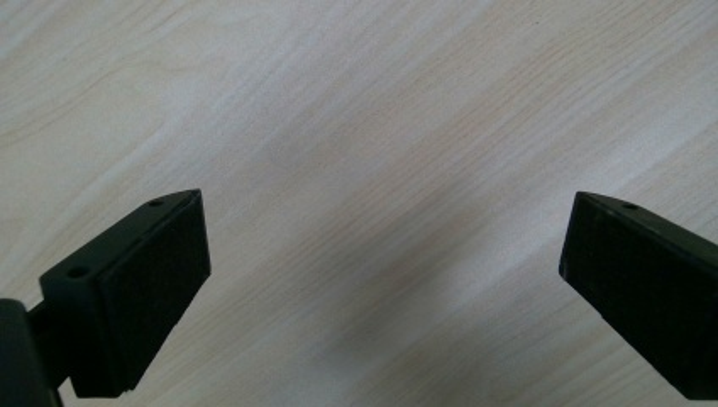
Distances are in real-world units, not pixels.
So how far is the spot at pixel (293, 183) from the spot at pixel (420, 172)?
4.7 centimeters
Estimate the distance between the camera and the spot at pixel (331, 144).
13.7 centimeters
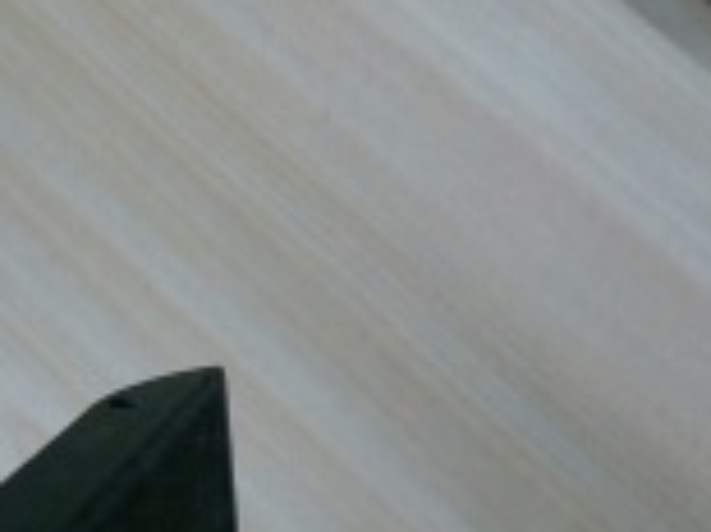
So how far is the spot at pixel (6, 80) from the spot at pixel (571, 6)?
13.6 centimeters
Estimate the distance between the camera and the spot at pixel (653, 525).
19.6 centimeters
